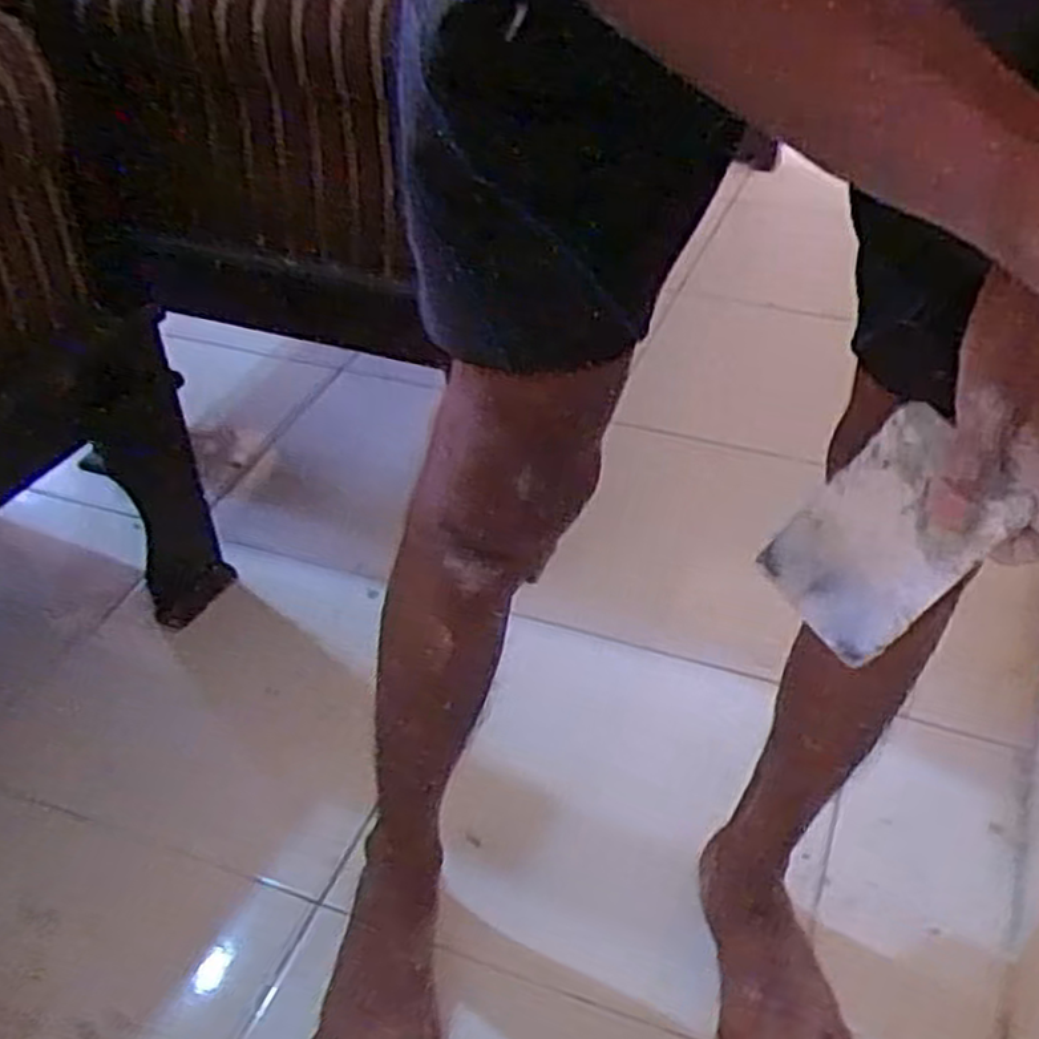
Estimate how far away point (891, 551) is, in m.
0.461
